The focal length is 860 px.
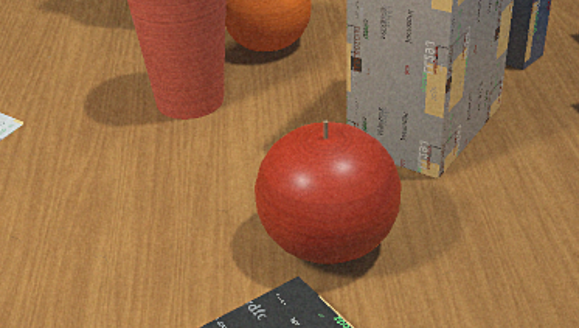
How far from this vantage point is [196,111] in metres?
0.599

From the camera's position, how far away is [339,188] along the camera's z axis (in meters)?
0.435

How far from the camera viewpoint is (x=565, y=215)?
507 mm

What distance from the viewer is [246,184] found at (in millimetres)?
541

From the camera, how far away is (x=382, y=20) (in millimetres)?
497

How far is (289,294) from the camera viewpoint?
1.449 ft
